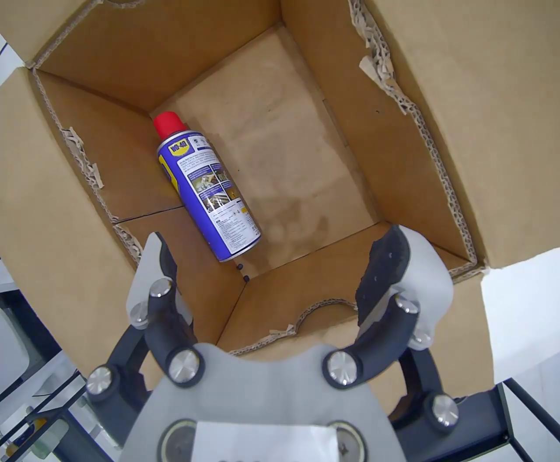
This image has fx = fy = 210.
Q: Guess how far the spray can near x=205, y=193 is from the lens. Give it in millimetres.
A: Approx. 239 mm
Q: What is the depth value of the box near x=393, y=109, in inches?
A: Approx. 5.2 in
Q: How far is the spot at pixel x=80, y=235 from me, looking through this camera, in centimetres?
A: Approx. 16.1 cm
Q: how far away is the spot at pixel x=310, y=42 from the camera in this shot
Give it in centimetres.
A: Approx. 20.2 cm
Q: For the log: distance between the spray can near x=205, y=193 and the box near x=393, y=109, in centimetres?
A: Approx. 19.5 cm
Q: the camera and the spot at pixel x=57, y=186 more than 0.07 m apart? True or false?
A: True
